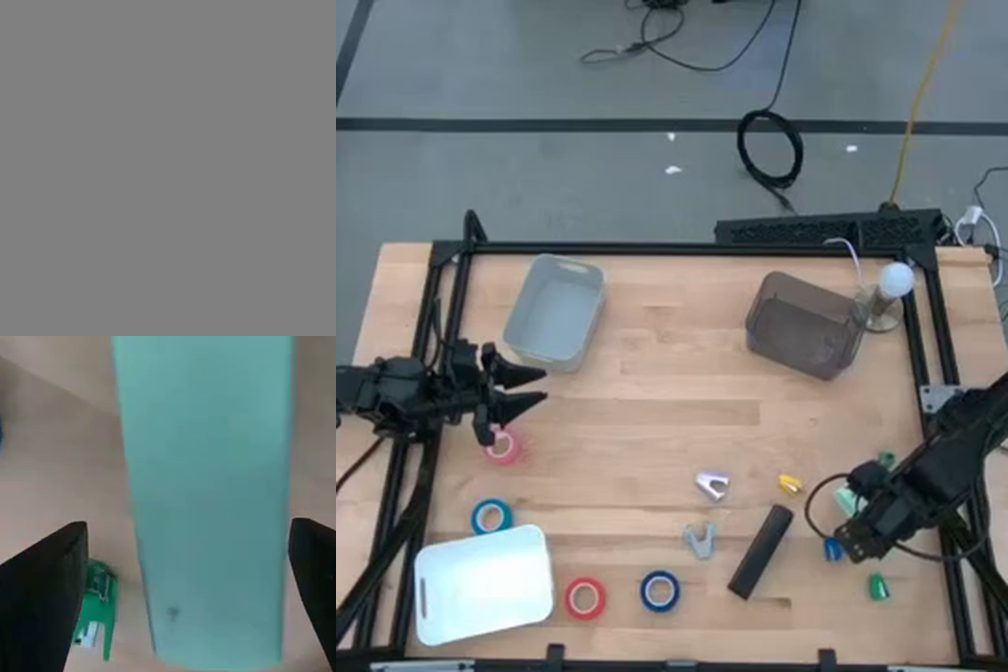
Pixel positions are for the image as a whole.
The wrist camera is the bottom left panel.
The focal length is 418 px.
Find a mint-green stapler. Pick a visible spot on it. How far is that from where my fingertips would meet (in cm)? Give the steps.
Where the fingertips would meet: pixel (187, 535), depth ~ 10.9 cm
Mint-green stapler: pixel (200, 438), depth ~ 6.5 cm
Forward = object depth - fingertip depth = 6.5 - 10.9 = -4.4 cm
Right of the fingertips ~ -0.2 cm
Down from the fingertips ~ -2.3 cm
Total distance = sqrt(forward**2 + right**2 + down**2) = sqrt((-4.4)**2 + (-0.2)**2 + (-2.3)**2) = 5.0 cm
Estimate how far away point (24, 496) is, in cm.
14.1
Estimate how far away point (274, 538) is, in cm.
7.1
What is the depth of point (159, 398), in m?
0.063
